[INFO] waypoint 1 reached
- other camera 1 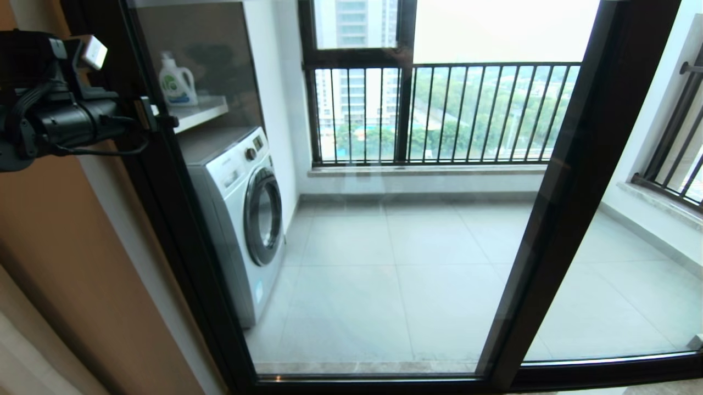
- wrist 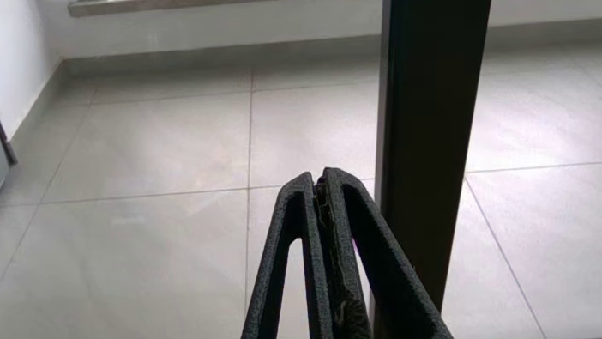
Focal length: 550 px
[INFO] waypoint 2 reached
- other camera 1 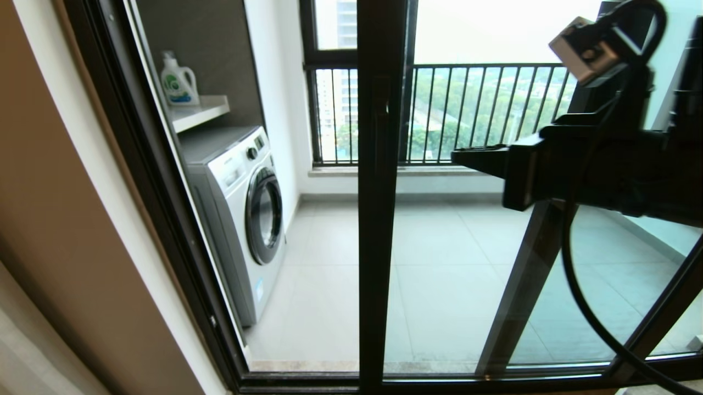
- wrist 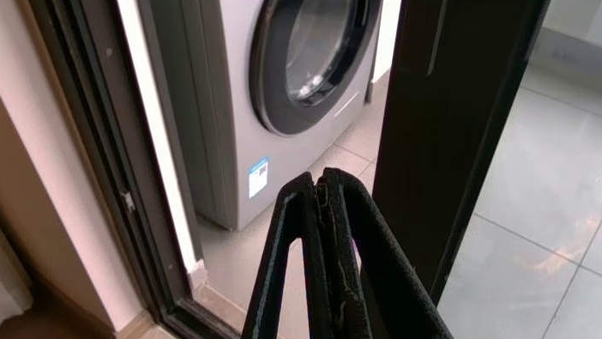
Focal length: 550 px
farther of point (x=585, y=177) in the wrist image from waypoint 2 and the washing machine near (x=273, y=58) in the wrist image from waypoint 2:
point (x=585, y=177) in the wrist image from waypoint 2
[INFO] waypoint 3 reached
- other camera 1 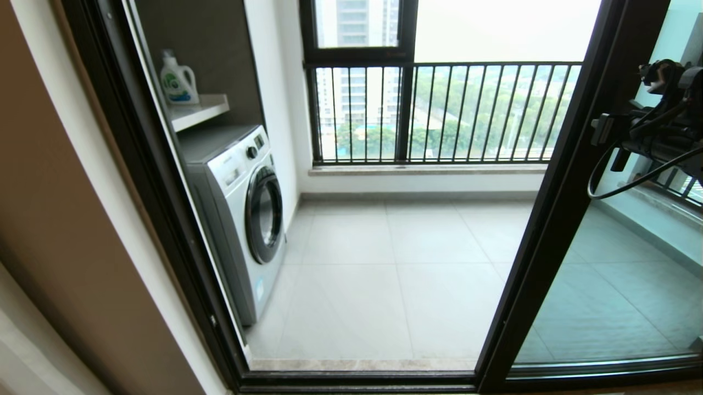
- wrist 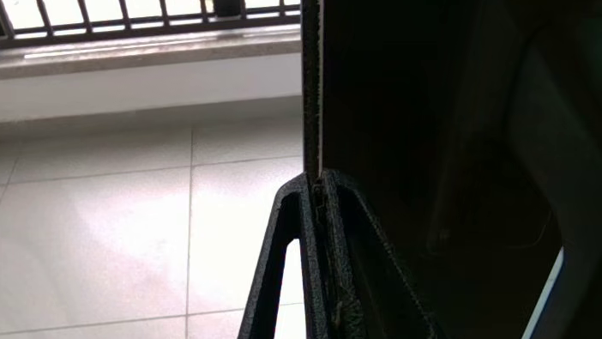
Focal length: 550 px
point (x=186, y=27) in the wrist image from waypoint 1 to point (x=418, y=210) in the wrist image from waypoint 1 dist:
1.7 meters
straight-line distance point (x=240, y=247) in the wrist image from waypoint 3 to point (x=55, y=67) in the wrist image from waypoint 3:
0.9 meters
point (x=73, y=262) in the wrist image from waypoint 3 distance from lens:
1.5 meters
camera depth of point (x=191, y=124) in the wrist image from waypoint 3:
2.0 meters
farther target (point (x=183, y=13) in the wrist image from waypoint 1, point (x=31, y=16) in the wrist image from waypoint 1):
point (x=183, y=13) in the wrist image from waypoint 1
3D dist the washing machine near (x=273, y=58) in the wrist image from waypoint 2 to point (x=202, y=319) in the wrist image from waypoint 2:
0.6 meters
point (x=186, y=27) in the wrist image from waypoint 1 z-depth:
2.2 meters
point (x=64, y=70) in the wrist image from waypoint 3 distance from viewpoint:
1.8 meters
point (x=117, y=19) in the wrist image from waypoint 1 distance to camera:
2.2 meters
